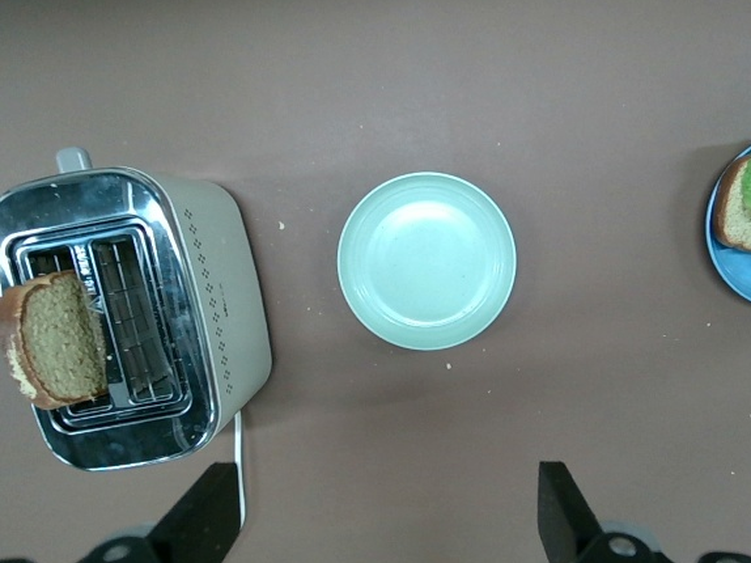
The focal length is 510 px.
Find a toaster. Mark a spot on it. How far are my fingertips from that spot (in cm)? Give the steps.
Where the fingertips would meet: at (390, 472), depth ≈ 16.4 cm
Toaster: at (155, 242), depth ≈ 40.3 cm
Ahead = object depth − fingertip depth = 40.3 − 16.4 = 23.9 cm
Right of the fingertips ≈ -20.3 cm
Down from the fingertips ≈ -9.2 cm
Distance = √(ahead² + right² + down²) = √(23.9² + (-20.3)² + (-9.2)²) = 32.7 cm
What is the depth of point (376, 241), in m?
0.577
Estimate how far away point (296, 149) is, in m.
0.574
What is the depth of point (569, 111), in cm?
57.0
